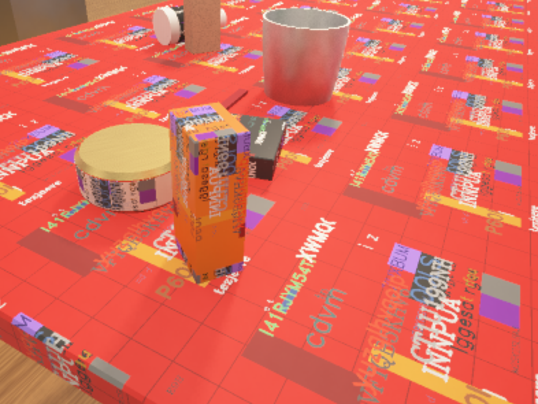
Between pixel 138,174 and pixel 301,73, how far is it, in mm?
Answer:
241
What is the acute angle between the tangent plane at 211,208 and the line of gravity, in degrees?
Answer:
0
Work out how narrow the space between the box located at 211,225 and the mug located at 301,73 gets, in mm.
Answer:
229
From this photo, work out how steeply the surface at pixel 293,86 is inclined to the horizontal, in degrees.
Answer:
83
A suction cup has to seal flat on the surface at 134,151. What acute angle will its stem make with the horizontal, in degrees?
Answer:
90
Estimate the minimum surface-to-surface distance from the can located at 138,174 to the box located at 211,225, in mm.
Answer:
38
